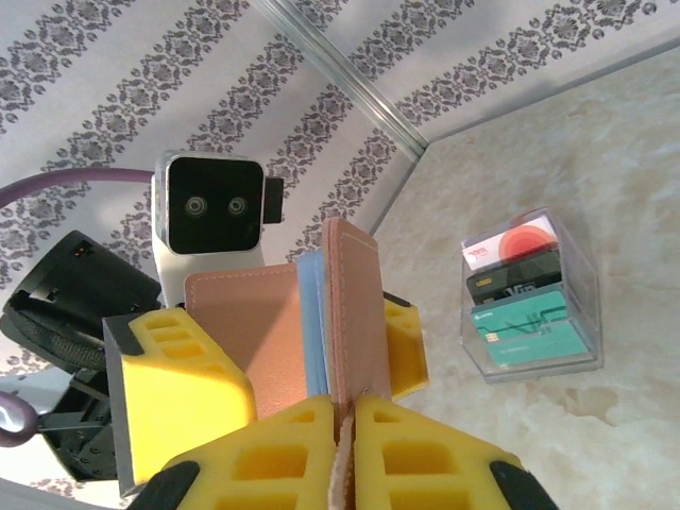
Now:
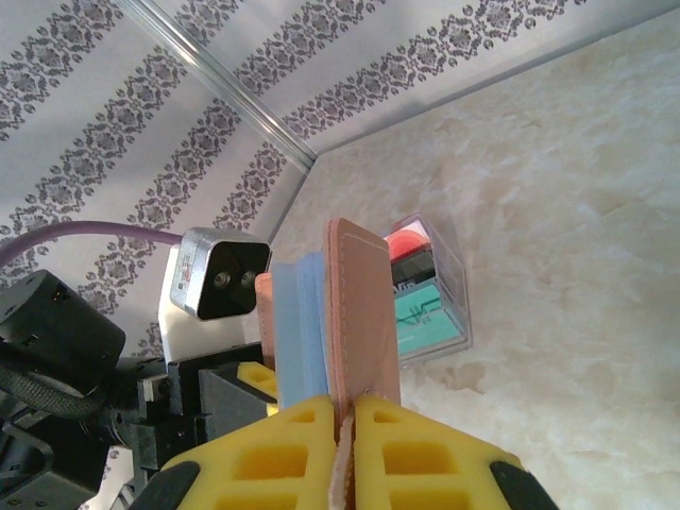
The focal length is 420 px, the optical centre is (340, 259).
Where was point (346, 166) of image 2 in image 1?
[460, 154]
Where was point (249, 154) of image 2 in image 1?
[358, 141]
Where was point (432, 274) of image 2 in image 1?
[558, 278]
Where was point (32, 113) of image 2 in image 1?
[167, 100]
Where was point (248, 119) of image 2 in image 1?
[360, 105]
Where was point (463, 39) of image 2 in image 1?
[616, 5]
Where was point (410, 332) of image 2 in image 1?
[524, 341]
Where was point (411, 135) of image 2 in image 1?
[538, 120]
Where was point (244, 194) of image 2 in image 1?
[352, 181]
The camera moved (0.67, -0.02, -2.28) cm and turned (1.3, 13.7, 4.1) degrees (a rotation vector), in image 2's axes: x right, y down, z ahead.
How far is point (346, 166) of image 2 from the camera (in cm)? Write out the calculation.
Match in image 1: (460, 154)
Lens distortion: small
With the camera's turn undone = (460, 154) rotated by (-1.3, -13.7, -4.1) degrees = (349, 163)
Disparity in x = 349 − 346 = 3 px, too small to triangulate
Depth ≈ 78.8 cm
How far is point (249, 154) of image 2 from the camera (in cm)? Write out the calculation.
Match in image 1: (358, 141)
Lens distortion: small
With the camera's turn undone = (358, 141) rotated by (-1.3, -13.7, -4.1) degrees = (248, 152)
Disparity in y = 152 − 154 = -2 px, too small to triangulate
Depth ≈ 89.1 cm
